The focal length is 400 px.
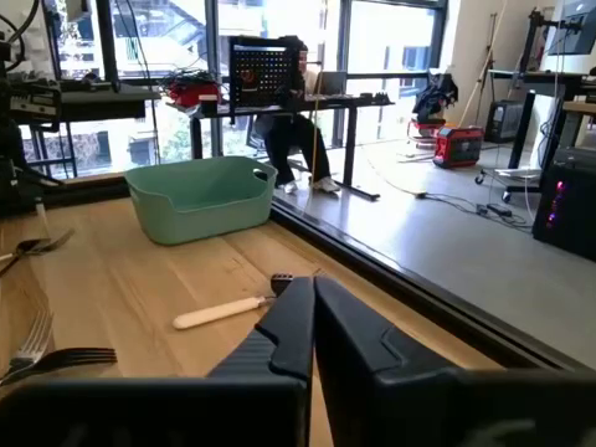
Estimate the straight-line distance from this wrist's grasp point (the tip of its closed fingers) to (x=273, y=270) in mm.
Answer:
380

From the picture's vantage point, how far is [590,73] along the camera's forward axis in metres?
2.862

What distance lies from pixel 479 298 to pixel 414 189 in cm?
172.7

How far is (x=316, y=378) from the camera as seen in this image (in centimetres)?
30.9

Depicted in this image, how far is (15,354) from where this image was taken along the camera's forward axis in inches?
12.95

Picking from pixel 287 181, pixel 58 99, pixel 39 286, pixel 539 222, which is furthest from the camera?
pixel 287 181

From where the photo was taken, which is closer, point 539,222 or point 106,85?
point 106,85

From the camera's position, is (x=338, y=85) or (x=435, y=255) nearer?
(x=435, y=255)

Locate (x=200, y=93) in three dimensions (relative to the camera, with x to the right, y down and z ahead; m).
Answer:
(-0.623, -0.825, 2.525)

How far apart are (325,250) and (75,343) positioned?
0.310 metres

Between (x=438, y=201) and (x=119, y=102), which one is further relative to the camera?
(x=438, y=201)

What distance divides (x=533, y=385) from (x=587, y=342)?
2.186 m

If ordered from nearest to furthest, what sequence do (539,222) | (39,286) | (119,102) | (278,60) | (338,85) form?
(39,286) → (119,102) → (278,60) → (539,222) → (338,85)

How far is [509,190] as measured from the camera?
132.70 inches

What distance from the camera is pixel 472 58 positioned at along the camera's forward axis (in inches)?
186.32

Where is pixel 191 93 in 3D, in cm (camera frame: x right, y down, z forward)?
(-67.5, -82.2, 251.1)

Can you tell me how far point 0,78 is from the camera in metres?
0.447

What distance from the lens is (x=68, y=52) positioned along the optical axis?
2.951 meters

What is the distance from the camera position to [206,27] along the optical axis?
140.87 inches

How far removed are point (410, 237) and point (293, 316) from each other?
9.050ft

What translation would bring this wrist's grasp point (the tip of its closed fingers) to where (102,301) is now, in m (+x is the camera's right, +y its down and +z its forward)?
(-0.210, 0.063, 0.300)

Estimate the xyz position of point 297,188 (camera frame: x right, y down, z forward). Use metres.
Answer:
(-0.012, -0.307, 3.501)

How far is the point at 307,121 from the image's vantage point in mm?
3128

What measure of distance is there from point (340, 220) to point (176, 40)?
2180mm

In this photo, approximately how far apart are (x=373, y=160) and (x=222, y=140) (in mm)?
1628

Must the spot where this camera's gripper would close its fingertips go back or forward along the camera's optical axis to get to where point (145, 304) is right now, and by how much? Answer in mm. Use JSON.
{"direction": "forward", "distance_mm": 299}

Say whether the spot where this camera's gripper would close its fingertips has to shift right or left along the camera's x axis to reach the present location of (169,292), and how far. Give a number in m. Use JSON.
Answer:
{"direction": "left", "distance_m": 0.145}
